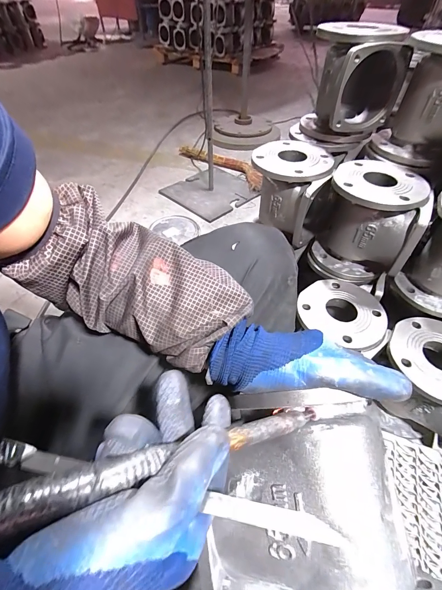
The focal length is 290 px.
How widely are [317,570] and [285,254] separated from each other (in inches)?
10.98

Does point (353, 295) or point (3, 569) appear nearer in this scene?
point (3, 569)

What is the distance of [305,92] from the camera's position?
227.0 cm

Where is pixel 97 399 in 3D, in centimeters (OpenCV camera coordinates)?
(-12.2, 10.3, 28.7)

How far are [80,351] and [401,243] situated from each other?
0.577 meters

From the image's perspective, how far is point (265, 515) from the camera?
0.165m

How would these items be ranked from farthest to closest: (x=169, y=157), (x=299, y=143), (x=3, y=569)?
(x=169, y=157) → (x=299, y=143) → (x=3, y=569)

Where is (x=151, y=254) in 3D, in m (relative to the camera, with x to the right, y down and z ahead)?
(-0.064, -0.037, 0.269)

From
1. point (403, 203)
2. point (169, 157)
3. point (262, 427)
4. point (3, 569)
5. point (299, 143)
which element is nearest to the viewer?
point (3, 569)

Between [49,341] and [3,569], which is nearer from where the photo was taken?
[3,569]

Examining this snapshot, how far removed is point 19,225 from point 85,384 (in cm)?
16.3

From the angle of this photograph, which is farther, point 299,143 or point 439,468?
point 299,143

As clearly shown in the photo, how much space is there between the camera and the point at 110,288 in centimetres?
26.2

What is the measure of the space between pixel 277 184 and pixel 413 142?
0.954 ft

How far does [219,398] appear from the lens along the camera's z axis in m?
0.237

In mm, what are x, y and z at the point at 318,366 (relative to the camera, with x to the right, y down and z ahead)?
(77, 56, 230)

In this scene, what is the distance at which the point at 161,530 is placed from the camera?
136mm

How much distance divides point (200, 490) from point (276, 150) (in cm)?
69.6

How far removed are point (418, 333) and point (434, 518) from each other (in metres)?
0.308

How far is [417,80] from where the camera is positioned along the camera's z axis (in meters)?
0.555

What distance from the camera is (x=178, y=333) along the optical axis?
9.73 inches

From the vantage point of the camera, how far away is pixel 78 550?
0.126 metres

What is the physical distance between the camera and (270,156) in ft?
2.131
